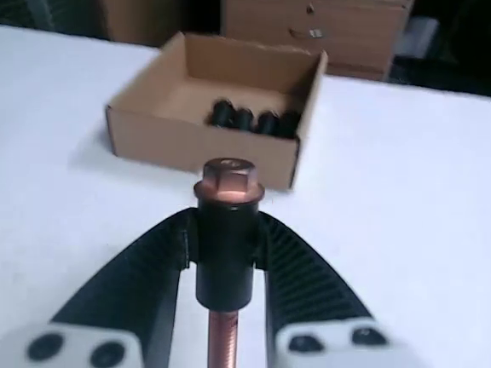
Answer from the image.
1. how far between the box located at column 169, row 120 and the copper bolt located at column 222, row 323
Reply in plain English.
The real-world distance between the box located at column 169, row 120 and the copper bolt located at column 222, row 323 is approximately 6.9 in.
2. Tell me the width of the box located at column 169, row 120 in the real world. Reply in plain English.
The box located at column 169, row 120 measures 5.9 in across.
3. From the camera's point of view, which is nearer: the copper bolt located at column 222, row 323 or the box located at column 169, row 120? Reply in plain English.
The copper bolt located at column 222, row 323 and the box located at column 169, row 120 differ in depth, and the closer of them is the copper bolt.
